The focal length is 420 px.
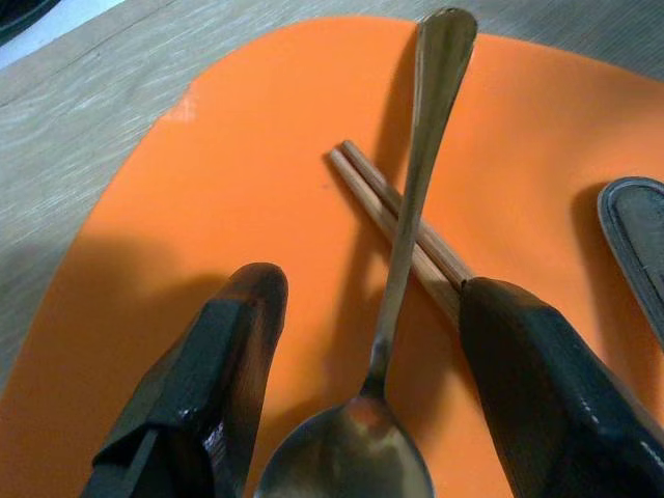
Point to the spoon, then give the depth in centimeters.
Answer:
(393,294), 11.2 centimeters

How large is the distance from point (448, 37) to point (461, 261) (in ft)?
0.257

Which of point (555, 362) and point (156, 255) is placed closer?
point (555, 362)

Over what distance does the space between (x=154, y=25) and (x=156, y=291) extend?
138 millimetres

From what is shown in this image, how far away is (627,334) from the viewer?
0.106m

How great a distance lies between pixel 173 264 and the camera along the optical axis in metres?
0.133

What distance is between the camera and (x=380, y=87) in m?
0.149

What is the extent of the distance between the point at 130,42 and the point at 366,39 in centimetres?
11.4

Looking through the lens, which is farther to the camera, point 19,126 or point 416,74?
point 19,126

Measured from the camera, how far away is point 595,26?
14.7 cm

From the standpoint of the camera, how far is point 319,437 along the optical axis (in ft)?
0.321

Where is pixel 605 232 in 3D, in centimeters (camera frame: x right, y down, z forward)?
(7.1, -0.5, 11.2)

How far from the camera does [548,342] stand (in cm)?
6.8

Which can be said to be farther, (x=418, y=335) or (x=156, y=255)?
(x=156, y=255)

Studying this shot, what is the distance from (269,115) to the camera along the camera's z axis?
0.501 ft

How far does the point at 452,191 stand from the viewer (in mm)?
129

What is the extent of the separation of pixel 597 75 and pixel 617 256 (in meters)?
0.064

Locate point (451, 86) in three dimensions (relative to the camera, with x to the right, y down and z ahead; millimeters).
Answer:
(36, -52, 133)
